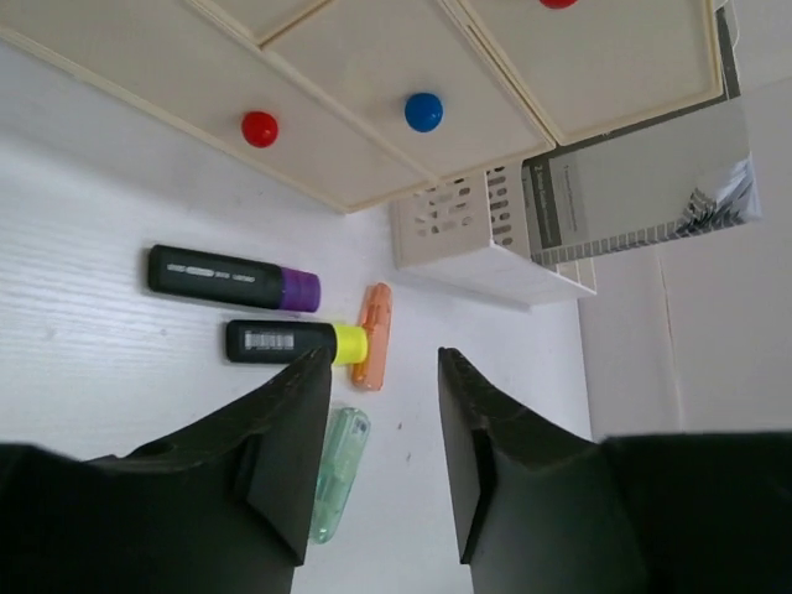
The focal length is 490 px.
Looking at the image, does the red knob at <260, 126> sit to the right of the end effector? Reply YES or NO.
NO
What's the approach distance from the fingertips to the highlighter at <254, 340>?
7.1 cm
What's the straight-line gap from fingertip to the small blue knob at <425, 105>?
14.1 cm
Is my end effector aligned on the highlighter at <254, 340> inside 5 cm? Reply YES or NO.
NO
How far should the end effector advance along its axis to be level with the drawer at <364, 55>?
13.4 cm
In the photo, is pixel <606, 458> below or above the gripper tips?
below
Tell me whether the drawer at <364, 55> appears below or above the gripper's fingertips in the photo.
above
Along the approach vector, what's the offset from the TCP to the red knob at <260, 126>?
14.7 cm
